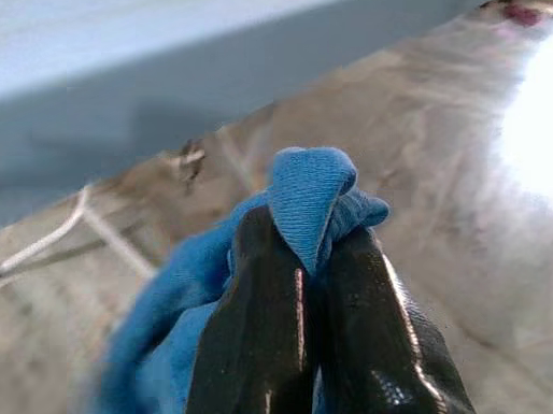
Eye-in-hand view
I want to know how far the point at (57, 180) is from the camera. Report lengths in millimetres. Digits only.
140

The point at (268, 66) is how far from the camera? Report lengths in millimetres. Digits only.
186

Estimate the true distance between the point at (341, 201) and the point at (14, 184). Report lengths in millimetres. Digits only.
105

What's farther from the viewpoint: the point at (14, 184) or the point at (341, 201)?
point at (14, 184)

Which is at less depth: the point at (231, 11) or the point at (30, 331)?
point at (231, 11)

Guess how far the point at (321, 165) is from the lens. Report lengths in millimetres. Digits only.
77

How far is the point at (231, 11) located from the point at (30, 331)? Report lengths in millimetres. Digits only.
860

